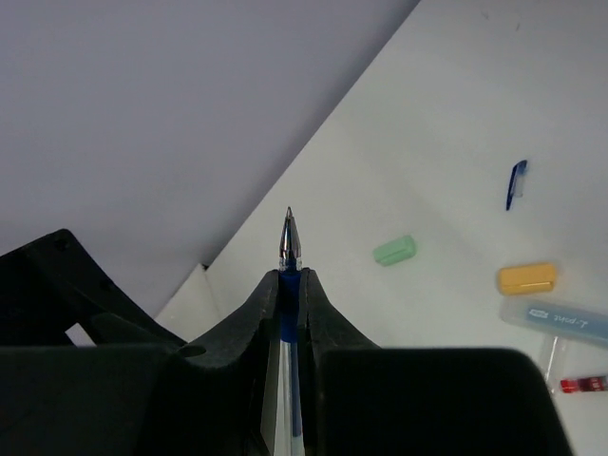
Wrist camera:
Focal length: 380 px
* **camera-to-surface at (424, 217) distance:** 16.1 inches.
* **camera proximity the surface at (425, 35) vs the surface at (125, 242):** The surface at (425, 35).
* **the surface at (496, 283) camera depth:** 13.1 inches.
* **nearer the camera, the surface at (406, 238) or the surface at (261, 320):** The surface at (261, 320).
